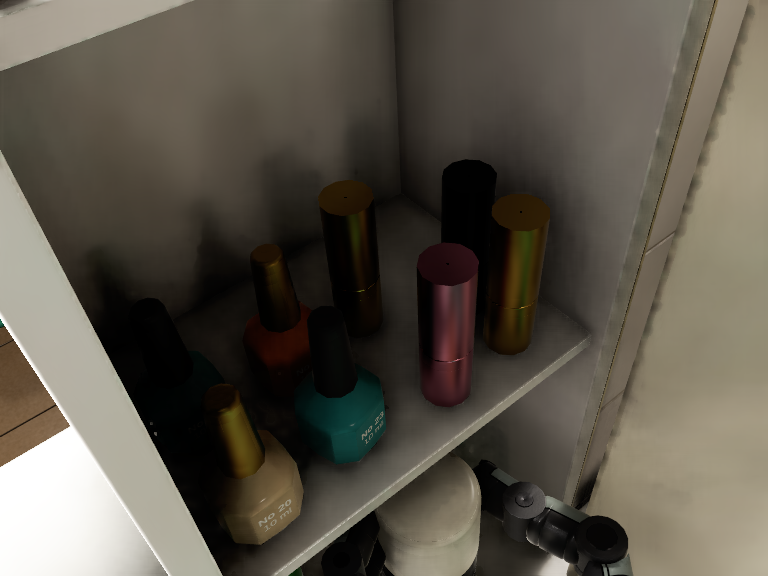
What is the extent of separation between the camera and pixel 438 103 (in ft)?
1.046

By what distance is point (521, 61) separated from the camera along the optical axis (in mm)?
266

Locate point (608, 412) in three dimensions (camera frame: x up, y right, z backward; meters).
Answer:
(-0.149, 0.268, -0.876)

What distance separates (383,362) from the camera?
1.006ft

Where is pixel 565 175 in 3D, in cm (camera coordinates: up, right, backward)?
(4.2, 6.8, -27.7)

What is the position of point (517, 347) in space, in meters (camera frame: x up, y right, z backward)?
(-0.025, 0.055, -0.302)

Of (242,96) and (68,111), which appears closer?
(68,111)

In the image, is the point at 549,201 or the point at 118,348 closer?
the point at 549,201

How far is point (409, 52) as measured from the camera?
0.317 m

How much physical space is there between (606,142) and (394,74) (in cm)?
11.8

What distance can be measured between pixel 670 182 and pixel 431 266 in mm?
439

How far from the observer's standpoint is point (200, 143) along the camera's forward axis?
28.7 centimetres

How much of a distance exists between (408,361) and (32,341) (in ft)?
0.641

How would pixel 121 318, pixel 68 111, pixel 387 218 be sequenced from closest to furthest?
pixel 68 111
pixel 121 318
pixel 387 218

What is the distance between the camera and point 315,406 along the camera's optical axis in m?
0.257

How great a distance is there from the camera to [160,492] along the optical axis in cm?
17.2

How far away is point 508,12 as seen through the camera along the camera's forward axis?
0.849 ft

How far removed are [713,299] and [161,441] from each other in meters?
0.205

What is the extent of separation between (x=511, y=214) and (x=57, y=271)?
174 millimetres

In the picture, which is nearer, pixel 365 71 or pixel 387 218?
pixel 365 71

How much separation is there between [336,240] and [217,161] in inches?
2.51

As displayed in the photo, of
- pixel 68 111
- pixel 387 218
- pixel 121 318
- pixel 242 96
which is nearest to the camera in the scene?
pixel 68 111

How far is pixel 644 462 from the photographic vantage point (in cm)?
32.7
